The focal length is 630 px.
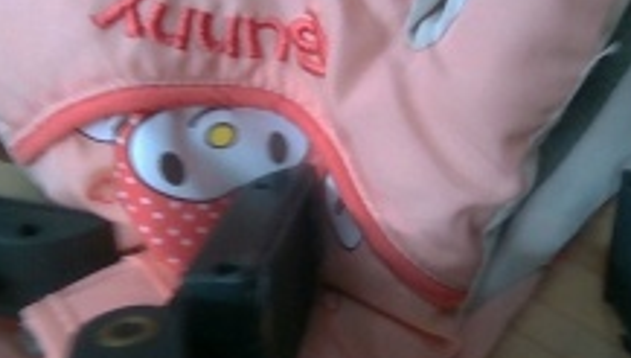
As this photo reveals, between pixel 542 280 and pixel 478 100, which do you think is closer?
pixel 478 100

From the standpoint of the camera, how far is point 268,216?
85 millimetres

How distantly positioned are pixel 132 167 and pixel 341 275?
3.7cm

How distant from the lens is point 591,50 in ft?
0.27

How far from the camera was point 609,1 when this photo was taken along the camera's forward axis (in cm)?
7.9

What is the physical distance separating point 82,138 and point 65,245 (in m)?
0.02

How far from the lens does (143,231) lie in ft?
0.34

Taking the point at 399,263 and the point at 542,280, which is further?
the point at 542,280

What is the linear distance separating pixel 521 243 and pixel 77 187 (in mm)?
72

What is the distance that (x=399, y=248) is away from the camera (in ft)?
0.29

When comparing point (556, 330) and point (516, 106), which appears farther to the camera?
point (556, 330)

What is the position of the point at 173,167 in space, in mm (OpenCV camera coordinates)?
(-22, -2, 103)

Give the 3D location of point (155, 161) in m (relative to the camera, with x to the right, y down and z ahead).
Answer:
(-0.024, -0.003, 0.103)

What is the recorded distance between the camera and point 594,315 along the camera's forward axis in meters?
0.10

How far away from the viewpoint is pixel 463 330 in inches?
3.87

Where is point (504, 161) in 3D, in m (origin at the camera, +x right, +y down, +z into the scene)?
(0.026, -0.002, 0.085)

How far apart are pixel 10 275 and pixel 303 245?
1.56 inches

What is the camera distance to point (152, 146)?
0.337 ft

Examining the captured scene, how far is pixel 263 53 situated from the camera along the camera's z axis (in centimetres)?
9.9

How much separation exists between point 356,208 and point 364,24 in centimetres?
2.7
